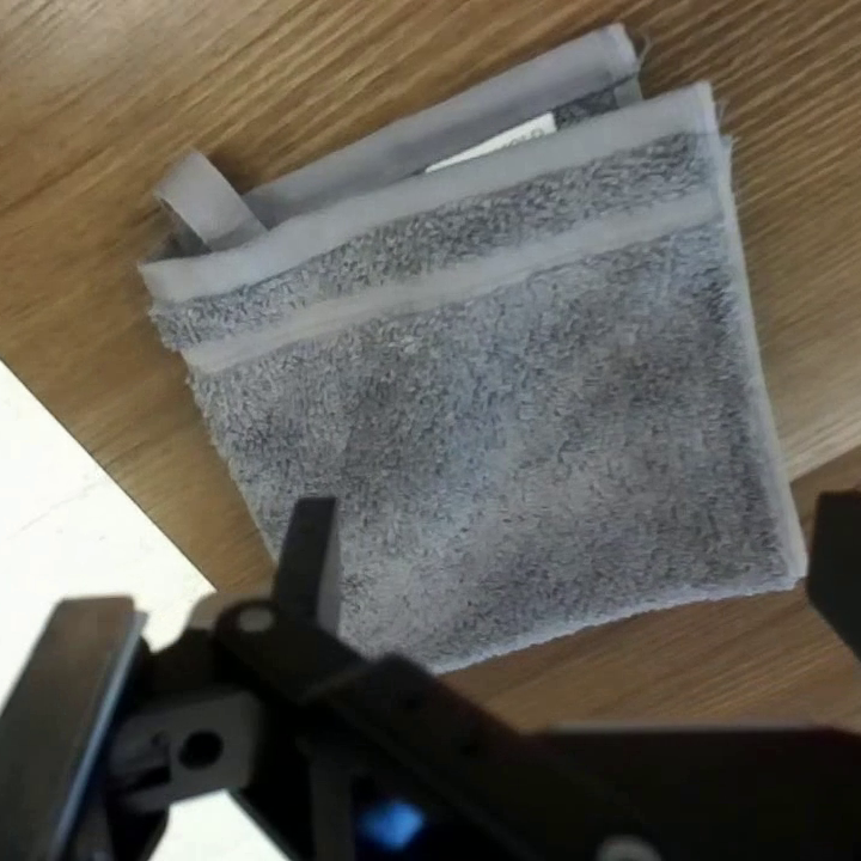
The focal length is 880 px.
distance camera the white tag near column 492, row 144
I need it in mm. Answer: About 256 millimeters
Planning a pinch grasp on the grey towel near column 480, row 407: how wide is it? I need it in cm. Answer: About 17.1 centimeters
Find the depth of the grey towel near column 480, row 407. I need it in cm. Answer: About 26.6 centimeters
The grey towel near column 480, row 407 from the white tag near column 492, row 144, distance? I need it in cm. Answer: About 7.7 centimeters
